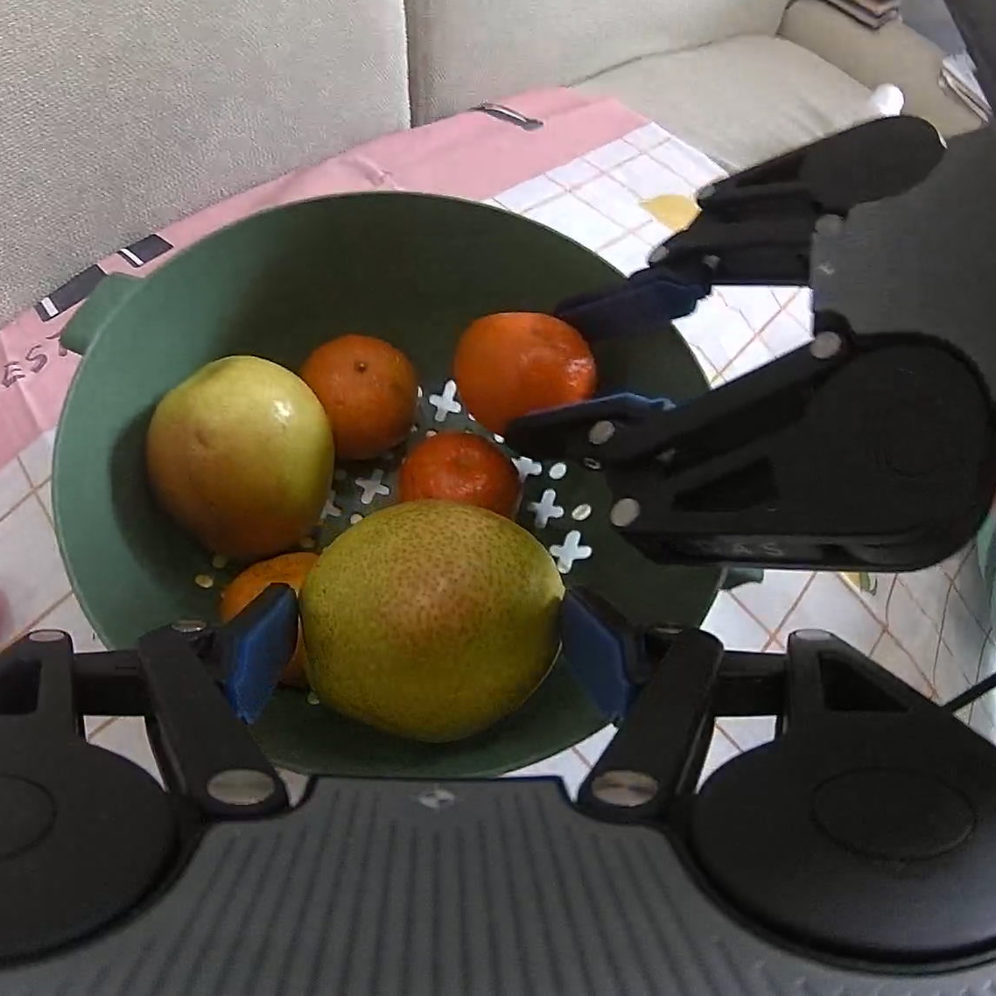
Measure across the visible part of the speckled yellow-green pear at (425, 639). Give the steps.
Actual size ≈ 5.4 cm
Endpoints: (415, 740), (441, 501)
Size in the image = sqrt((441 - 415)^2 + (740 - 501)^2) = 240 px
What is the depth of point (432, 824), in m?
0.055
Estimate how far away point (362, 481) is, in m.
0.250
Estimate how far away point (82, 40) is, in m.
0.252
